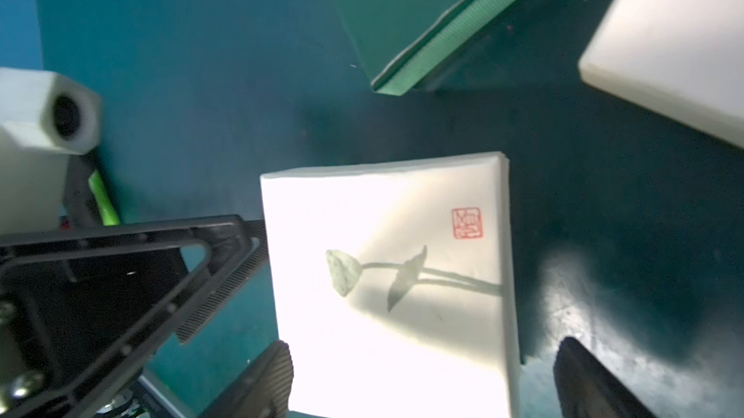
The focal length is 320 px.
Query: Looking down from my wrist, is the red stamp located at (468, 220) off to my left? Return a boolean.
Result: false
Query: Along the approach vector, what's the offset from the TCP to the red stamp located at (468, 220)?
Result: 16 mm
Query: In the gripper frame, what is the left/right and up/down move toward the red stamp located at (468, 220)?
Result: right: 15 mm, then up: 39 mm
